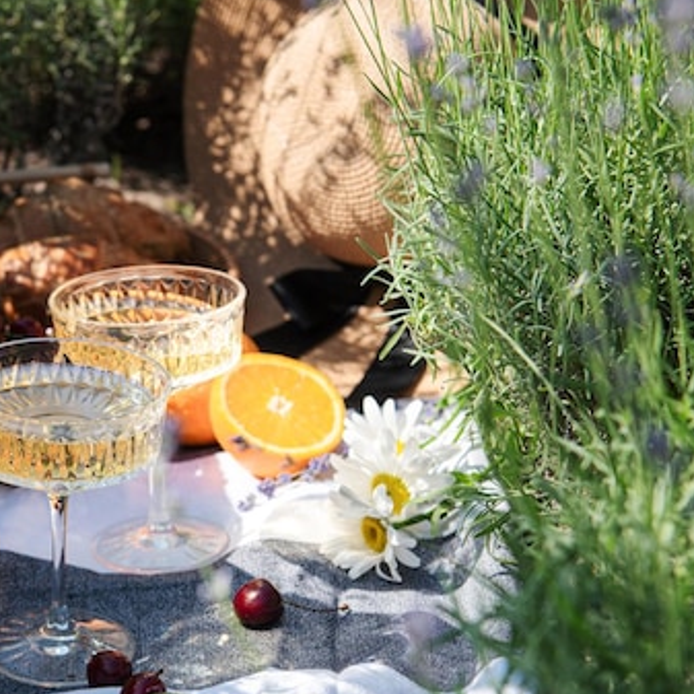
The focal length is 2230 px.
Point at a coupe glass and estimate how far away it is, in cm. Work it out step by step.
Position in the image: (58, 454)
Opposite edges: (50, 684), (62, 338)
Size in pixels = √((62 − 50)² + (684 − 338)²) = 346 px
Real size ≈ 16.0 cm
Distance from the camera = focal length × real size ÷ size in pixels = 2230 × 16.0 ÷ 346 = 103.1 cm
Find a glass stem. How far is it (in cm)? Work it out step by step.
Position in the image: (58, 550)
Opposite edges: (56, 495), (60, 635)
Size in pixels = √((60 − 56)² + (635 − 495)²) = 140 px
Real size ≈ 6.6 cm
Distance from the camera = focal length × real size ÷ size in pixels = 2230 × 6.6 ÷ 140 = 105.1 cm
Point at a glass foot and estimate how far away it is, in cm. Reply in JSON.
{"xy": [52, 649], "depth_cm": 104.2}
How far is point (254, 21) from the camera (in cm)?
153.7
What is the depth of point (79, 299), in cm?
114.0
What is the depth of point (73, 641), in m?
1.048
